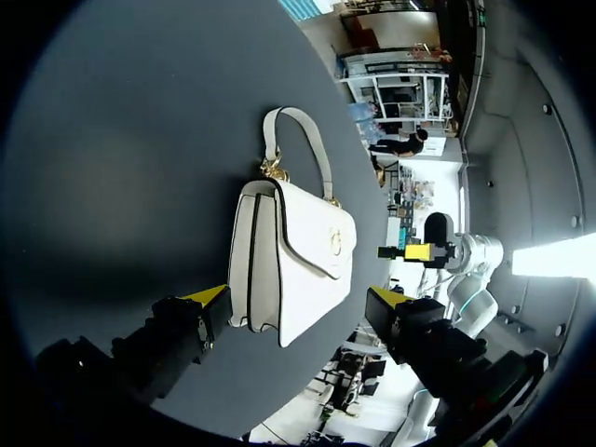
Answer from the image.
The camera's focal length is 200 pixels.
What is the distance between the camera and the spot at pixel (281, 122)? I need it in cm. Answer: 21.5
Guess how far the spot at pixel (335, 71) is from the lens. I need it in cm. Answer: 259.4
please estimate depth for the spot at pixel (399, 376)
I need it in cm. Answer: 321.1
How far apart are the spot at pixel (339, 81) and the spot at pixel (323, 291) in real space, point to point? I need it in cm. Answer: 358.3
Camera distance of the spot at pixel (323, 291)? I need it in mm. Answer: 202
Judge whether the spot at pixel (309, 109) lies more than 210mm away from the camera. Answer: Yes
